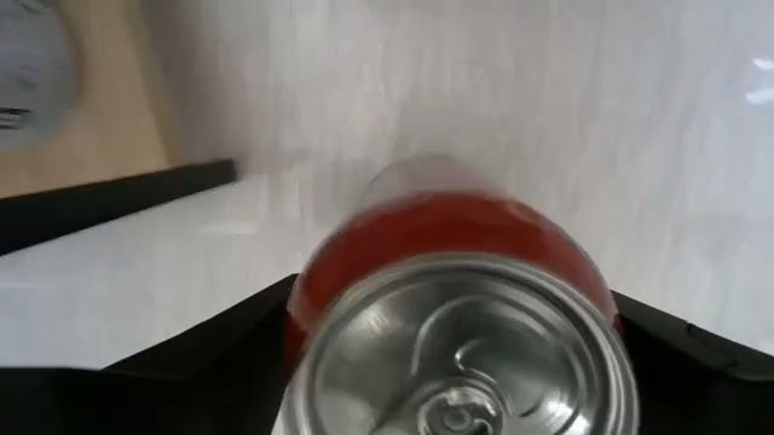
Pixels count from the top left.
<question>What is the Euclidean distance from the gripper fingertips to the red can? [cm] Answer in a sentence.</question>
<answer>The gap between the jaw tips and the red can is about 4.4 cm.</answer>
